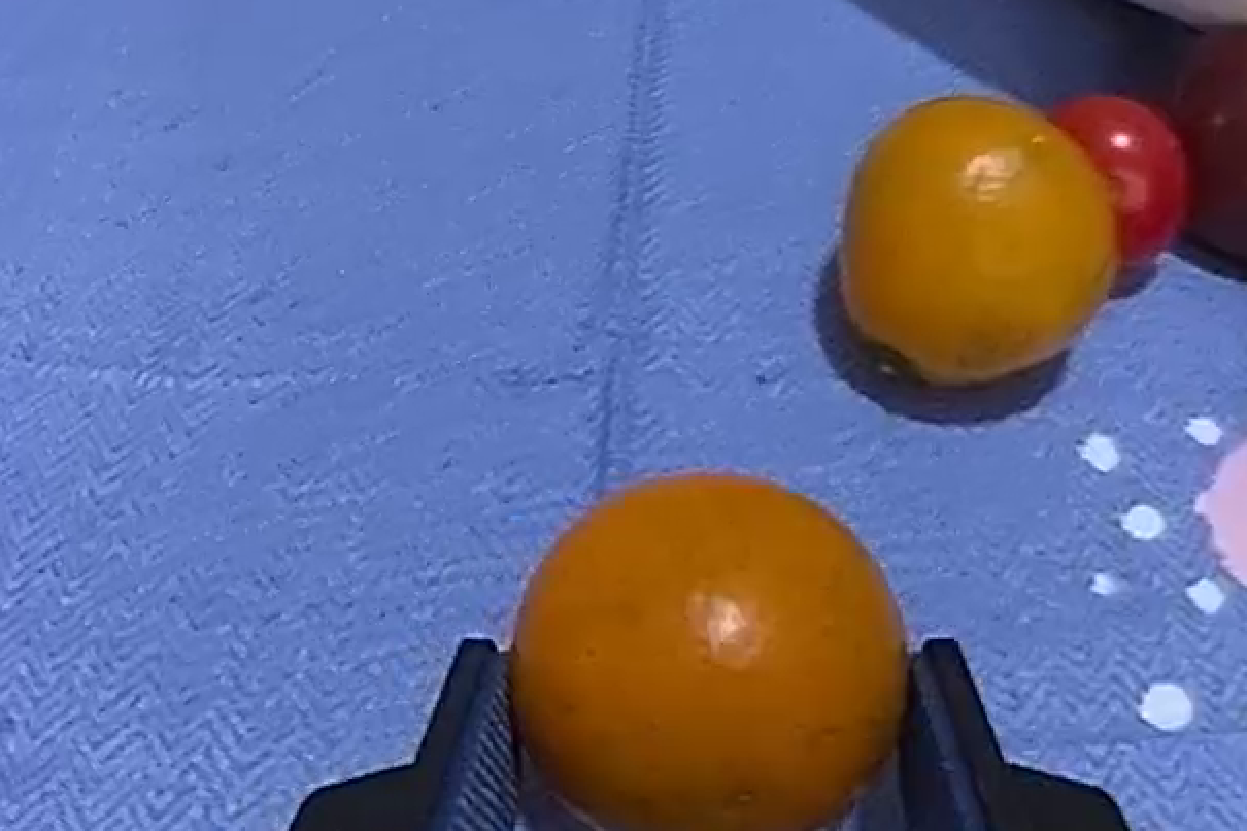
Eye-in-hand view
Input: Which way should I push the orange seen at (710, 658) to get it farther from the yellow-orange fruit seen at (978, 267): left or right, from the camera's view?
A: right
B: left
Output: B: left
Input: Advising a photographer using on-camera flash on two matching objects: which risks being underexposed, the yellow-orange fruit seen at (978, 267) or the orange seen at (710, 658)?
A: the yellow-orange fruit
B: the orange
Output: A: the yellow-orange fruit
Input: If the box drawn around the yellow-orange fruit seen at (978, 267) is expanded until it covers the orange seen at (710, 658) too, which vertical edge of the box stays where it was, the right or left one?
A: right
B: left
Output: A: right
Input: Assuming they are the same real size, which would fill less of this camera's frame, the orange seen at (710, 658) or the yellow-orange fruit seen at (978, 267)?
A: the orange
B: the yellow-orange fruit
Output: B: the yellow-orange fruit
